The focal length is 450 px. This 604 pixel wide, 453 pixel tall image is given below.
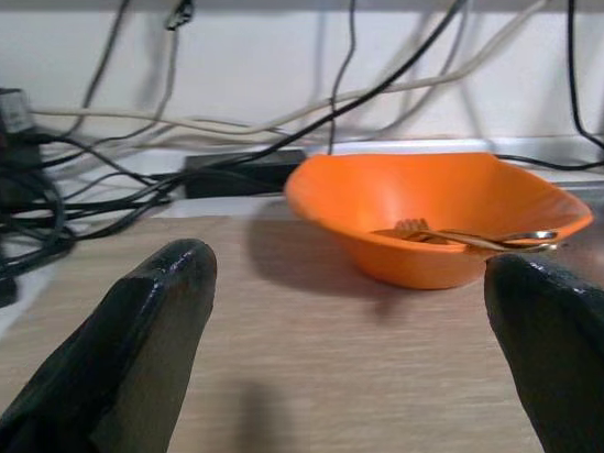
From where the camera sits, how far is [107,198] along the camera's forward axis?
43.3 cm

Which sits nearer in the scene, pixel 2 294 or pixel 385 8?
pixel 2 294

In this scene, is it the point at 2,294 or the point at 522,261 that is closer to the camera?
the point at 522,261

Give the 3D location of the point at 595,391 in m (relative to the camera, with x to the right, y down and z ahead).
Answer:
(0.043, 0.024, 0.064)

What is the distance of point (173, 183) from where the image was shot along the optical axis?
16.06 inches

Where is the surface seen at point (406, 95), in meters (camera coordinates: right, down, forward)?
(0.119, -0.149, 0.504)

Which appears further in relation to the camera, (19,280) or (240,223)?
(240,223)

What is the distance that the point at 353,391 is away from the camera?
8.17 inches

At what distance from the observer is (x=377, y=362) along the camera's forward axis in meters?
0.23

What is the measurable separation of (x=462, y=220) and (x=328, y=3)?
10.52 inches

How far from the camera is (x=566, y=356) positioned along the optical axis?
0.07 meters

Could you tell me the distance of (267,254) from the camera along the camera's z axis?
1.112 feet

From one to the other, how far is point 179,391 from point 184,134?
432 millimetres

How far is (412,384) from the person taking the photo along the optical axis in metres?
0.21

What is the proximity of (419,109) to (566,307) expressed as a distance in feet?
1.57

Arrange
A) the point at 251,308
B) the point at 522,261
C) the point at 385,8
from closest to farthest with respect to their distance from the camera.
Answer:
the point at 522,261, the point at 251,308, the point at 385,8

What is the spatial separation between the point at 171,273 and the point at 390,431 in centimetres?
14.5

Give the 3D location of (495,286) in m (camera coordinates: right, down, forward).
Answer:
(0.042, 0.013, 0.095)

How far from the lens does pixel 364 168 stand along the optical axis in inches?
14.91

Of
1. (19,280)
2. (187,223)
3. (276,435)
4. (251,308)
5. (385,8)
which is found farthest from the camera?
(385,8)

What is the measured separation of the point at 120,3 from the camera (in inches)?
17.38

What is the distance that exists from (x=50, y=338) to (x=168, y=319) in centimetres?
21.8

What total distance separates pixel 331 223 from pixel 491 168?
0.19 meters
